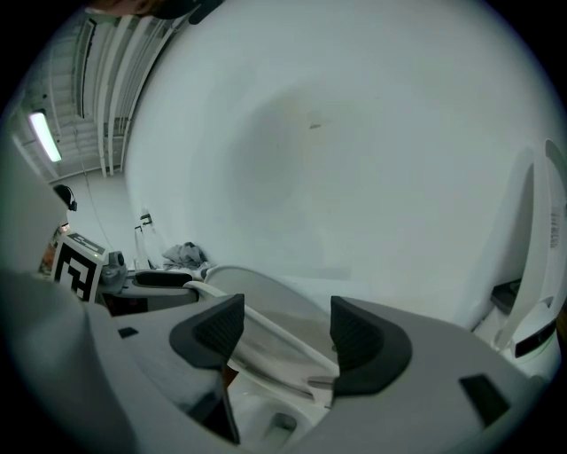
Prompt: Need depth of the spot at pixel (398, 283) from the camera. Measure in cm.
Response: Maybe 28.3 centimeters.

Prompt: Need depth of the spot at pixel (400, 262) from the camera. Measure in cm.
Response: Maybe 26.8 centimeters.

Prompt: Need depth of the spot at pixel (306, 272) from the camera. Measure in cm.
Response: Maybe 39.3 centimeters.

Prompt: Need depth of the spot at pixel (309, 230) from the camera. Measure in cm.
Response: Maybe 34.7 centimeters.

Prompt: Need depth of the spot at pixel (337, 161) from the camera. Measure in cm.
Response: Maybe 26.7 centimeters.

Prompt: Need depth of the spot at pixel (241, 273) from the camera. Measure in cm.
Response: Maybe 18.4 centimeters.

